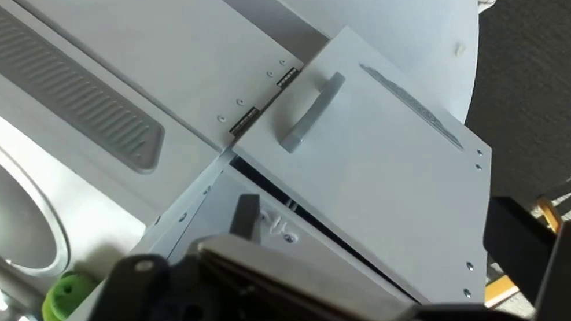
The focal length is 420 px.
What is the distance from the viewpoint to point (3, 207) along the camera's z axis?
335 millimetres

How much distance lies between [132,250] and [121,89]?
125 mm

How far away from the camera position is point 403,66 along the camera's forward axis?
0.602 m

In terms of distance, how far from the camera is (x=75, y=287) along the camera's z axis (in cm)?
32.2

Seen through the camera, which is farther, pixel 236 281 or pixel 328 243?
pixel 328 243

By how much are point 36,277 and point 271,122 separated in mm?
254

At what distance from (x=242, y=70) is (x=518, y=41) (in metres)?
1.074

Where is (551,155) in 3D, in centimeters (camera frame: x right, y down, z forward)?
(84.0, -1.7, 132.5)

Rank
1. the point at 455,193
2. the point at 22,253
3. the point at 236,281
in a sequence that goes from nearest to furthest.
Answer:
the point at 236,281
the point at 22,253
the point at 455,193

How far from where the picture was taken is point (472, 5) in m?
0.524

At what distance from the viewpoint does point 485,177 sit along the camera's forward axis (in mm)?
493

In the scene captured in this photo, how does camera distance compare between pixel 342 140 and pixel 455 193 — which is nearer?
pixel 342 140

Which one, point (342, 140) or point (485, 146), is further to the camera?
point (485, 146)

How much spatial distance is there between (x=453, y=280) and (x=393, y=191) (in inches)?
3.59

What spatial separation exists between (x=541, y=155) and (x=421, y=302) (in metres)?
1.234

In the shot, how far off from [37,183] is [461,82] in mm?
520

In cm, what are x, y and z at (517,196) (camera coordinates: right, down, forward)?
(80.2, 12.4, 145.4)

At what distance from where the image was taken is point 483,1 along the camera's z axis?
3.771ft

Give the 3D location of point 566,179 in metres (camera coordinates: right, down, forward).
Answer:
(0.904, 0.061, 1.348)

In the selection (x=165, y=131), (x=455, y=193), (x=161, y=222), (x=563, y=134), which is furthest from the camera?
(x=563, y=134)

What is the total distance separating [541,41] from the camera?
1.159 meters

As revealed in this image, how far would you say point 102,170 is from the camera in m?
0.276

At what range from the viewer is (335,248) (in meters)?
0.337
